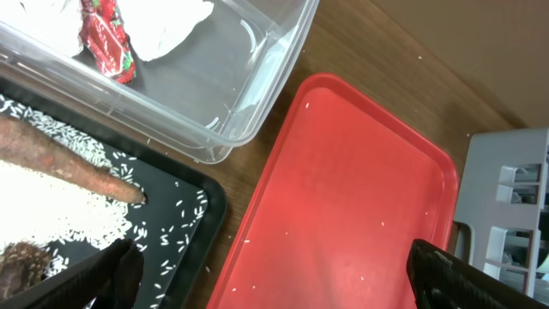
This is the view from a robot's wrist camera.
What's the range from the camera to the spot at pixel [375, 77] in m? Just the number.
Answer: 0.399
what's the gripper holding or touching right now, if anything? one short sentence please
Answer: it doesn't look like it's holding anything.
At what distance from the camera does the spot at pixel [324, 291] appear in m? Just the number.
Answer: 0.323
Where along the depth axis is the red tray near [343, 197], counting from the camera in m? Just the number.
Answer: 0.348
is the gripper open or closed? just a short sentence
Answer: the gripper is open, with its two fingers wide apart.
depth of the spot at pixel [58, 241]
In m, please. Just the number.
Answer: 0.228
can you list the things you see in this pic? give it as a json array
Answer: ["red tray", "clear plastic bin", "red wrapper", "white crumpled items", "black tray", "white rice-like grains", "long orange-brown root-like object", "dark brown rough object", "grey plastic basket", "wooden surface", "black gripper fingers"]
